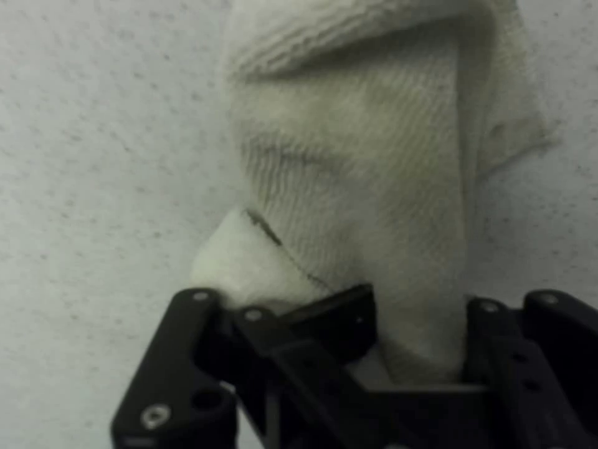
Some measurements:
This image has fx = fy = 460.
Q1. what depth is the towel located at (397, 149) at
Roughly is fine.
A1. about 0.13 m

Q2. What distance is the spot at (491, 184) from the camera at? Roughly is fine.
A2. about 0.17 m

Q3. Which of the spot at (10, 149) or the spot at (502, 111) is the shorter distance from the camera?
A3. the spot at (502, 111)

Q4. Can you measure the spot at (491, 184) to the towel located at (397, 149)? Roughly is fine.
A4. about 0.06 m

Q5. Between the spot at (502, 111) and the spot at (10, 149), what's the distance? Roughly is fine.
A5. about 0.18 m

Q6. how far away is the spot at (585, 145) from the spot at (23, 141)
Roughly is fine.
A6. about 0.20 m

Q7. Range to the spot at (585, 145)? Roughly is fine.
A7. about 0.16 m

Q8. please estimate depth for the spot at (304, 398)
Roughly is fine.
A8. about 0.09 m

